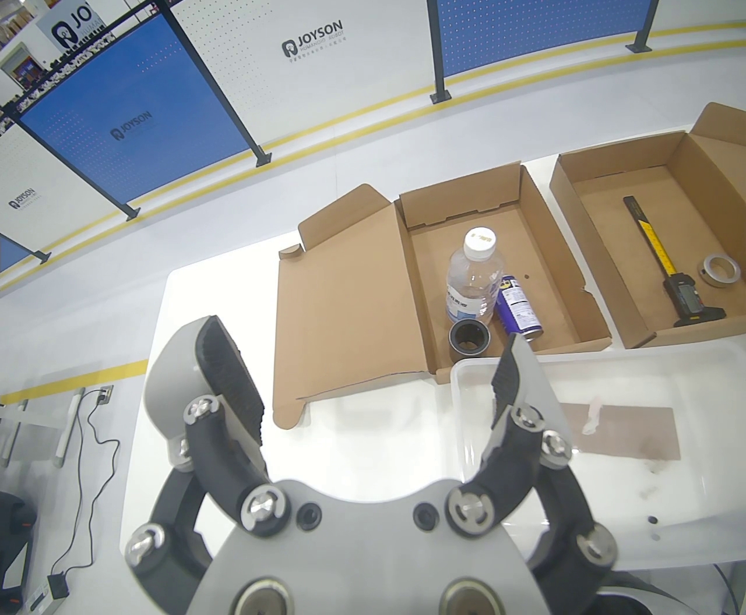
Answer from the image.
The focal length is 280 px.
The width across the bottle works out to 0.057 m.
